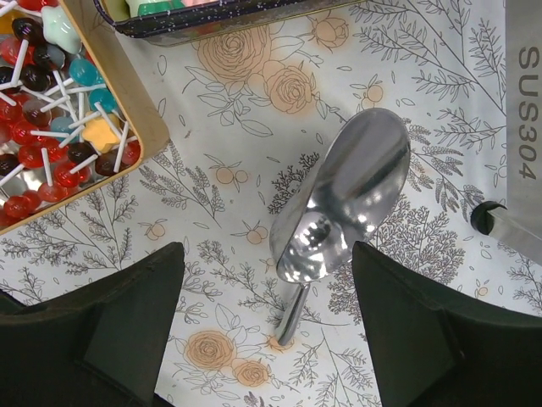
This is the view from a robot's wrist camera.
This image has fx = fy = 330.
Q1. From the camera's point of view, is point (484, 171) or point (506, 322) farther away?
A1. Looks like point (484, 171).

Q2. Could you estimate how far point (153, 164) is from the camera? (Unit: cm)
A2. Around 21.2cm.

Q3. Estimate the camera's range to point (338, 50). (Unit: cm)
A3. 19.5cm from the camera.

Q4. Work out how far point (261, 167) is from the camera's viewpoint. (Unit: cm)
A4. It's about 21.6cm away.

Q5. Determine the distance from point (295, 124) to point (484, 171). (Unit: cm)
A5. That's roughly 13.4cm.

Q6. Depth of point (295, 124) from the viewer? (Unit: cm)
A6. Somewhere near 20.8cm.

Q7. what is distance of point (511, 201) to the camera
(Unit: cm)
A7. About 19.0cm from the camera.

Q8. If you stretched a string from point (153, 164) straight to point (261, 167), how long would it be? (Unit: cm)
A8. Straight line: 6.9cm.

